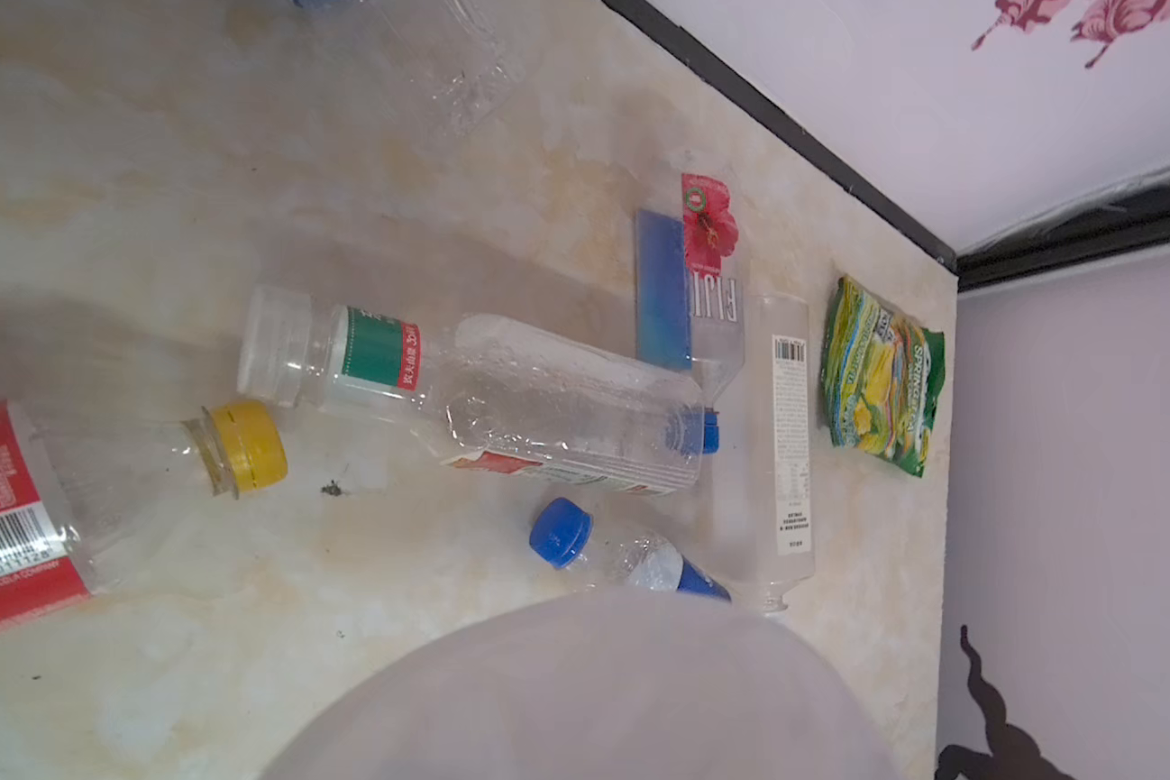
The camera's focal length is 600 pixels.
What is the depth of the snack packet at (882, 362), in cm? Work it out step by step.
Physical size ≈ 11.9 cm
Edge pixels: (863, 451), (894, 308)
Size in pixels = √((894 − 863)² + (451 − 308)²) = 146 px
Depth = focal length × physical size / size in pixels = 600 × 11.9 / 146 = 48.9 cm
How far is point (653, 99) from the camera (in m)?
0.388
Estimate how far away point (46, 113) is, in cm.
21.1
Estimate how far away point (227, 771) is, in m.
0.240
